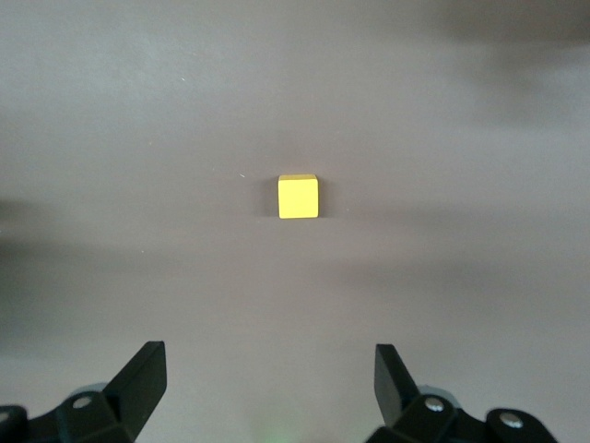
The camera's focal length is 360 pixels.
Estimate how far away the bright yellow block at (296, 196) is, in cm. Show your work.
Real span ≈ 4.9 cm
Edges: (278, 196), (317, 196)
Span in pixels = 317 - 278 = 39 px
Distance = focal length · real span / span in pixels = 360 · 4.9 / 39 = 45.2 cm
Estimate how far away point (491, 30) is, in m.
0.44
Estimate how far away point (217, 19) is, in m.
0.44
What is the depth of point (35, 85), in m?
0.46
